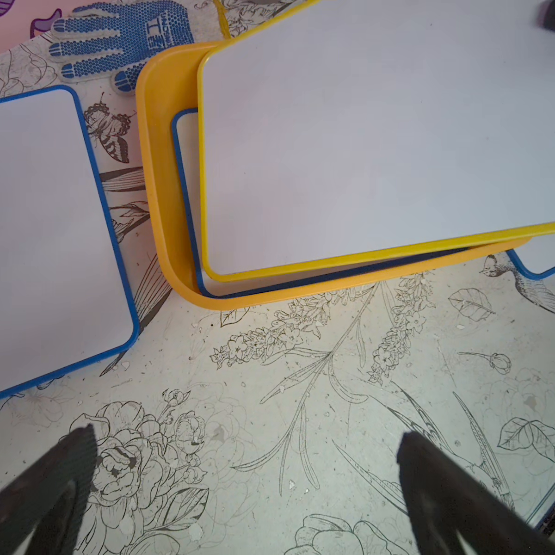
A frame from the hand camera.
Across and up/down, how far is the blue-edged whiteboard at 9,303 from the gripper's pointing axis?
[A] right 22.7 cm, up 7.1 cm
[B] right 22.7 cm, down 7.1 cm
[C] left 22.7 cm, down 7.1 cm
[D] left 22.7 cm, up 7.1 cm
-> [C] left 22.7 cm, down 7.1 cm
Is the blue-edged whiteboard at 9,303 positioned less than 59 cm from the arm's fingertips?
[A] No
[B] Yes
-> [B] Yes
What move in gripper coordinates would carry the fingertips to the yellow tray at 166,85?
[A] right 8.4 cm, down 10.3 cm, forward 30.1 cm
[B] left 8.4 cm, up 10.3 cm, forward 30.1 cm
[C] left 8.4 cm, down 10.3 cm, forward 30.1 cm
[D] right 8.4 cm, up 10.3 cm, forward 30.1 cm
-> [B] left 8.4 cm, up 10.3 cm, forward 30.1 cm
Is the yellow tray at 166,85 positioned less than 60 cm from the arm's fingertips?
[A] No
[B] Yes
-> [B] Yes
